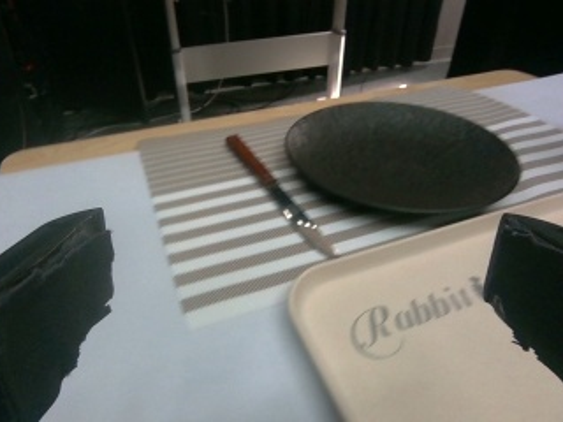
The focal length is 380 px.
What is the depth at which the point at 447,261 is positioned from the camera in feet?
0.89

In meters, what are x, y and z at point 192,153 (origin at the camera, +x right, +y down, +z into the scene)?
(-0.094, -0.060, 0.397)

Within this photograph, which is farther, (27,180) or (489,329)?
(27,180)

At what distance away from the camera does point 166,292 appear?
24.8 centimetres

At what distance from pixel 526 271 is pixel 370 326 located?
158mm

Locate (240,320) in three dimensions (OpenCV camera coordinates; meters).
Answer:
(-0.025, 0.067, 0.232)

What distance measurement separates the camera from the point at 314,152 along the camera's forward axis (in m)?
0.37

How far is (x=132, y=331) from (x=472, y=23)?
1648mm

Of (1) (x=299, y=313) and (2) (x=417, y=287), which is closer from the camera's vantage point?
(1) (x=299, y=313)

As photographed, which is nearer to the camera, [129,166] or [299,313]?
[299,313]

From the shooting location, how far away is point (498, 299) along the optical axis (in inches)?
3.39

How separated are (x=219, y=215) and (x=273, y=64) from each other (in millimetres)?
1633

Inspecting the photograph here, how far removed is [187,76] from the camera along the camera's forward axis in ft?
5.54

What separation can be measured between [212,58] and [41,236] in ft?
5.80

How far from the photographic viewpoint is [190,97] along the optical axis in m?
2.14

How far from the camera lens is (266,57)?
176.1 centimetres

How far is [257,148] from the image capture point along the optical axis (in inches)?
16.01

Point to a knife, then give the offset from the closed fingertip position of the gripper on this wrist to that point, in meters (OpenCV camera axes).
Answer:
(277,196), offset (-0.008, -0.020, 0.215)
